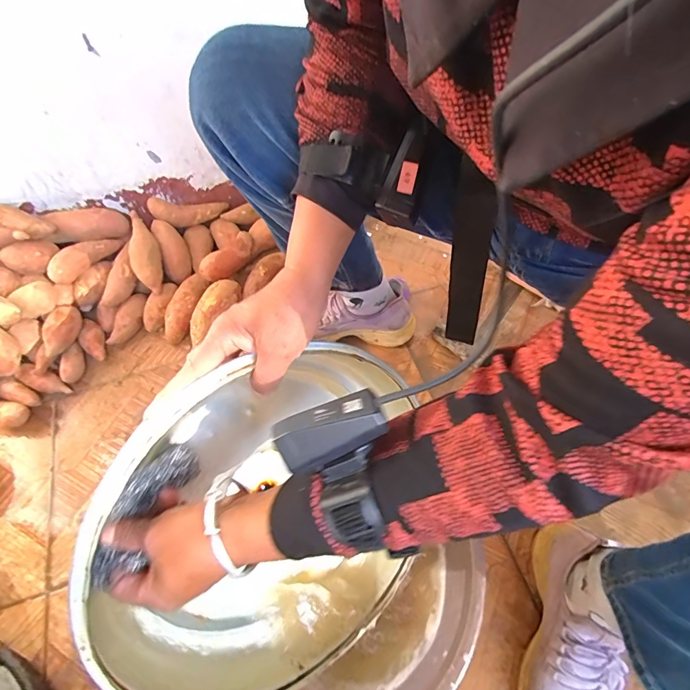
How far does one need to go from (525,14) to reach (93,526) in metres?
0.36

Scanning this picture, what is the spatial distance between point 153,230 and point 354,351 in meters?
0.56

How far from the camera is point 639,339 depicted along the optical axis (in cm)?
15.0

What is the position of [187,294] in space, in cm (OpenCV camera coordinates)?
(-28.6, -9.2, 73.6)

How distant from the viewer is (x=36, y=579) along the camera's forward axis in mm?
552

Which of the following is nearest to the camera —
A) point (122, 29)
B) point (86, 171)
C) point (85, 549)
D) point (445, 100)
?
point (445, 100)

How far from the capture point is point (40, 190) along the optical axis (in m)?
0.70

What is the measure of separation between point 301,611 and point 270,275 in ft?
1.81

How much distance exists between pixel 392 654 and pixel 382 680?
0.03 meters

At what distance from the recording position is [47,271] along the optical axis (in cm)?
69.9

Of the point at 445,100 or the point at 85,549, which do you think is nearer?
the point at 445,100

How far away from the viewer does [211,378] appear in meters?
0.31

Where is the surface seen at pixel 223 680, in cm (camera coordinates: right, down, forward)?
(-11.7, 32.3, 39.0)

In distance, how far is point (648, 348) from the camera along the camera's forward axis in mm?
148

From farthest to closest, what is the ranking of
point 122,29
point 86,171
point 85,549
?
point 86,171 > point 122,29 > point 85,549

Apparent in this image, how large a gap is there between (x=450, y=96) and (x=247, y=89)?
21.2 cm

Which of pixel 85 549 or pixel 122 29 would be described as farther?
pixel 122 29

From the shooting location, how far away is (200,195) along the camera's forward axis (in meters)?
0.81

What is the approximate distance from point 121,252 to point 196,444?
20.41 inches

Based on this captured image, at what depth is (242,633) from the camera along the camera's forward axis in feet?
1.42

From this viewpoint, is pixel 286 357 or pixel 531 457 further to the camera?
pixel 286 357

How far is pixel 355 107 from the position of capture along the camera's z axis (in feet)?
1.00

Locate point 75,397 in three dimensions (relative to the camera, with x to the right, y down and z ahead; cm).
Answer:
(-46.2, 9.0, 69.4)
